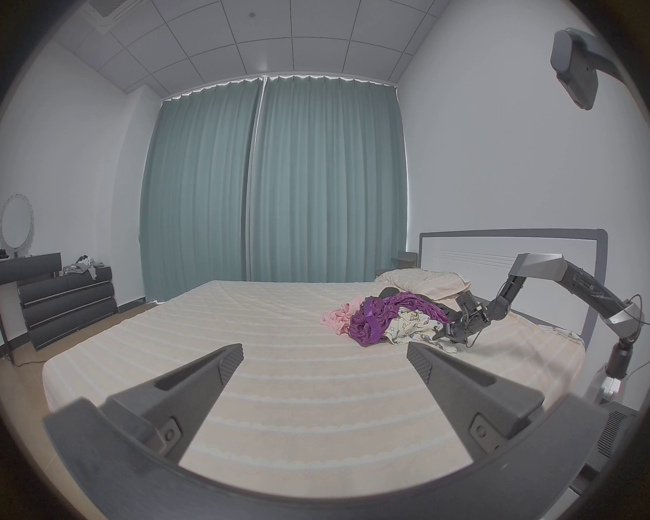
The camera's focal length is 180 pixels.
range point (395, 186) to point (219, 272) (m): 2.21
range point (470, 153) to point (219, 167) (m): 2.34
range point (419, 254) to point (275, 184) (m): 1.64
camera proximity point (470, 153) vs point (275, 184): point (470, 153)
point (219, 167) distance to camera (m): 1.65
